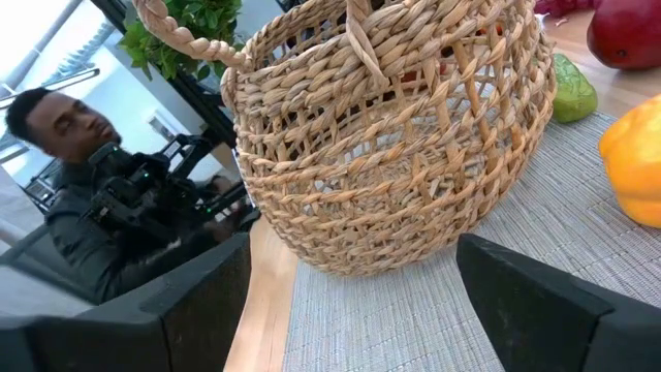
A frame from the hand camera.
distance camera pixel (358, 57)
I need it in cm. 18.8
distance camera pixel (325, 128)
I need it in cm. 22.1
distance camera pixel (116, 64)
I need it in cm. 402.2
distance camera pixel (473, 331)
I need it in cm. 22.2
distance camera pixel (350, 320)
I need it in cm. 29.7
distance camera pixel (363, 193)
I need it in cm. 21.9
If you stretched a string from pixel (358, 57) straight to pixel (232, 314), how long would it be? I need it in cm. 15.2
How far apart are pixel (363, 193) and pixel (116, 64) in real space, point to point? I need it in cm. 483.8
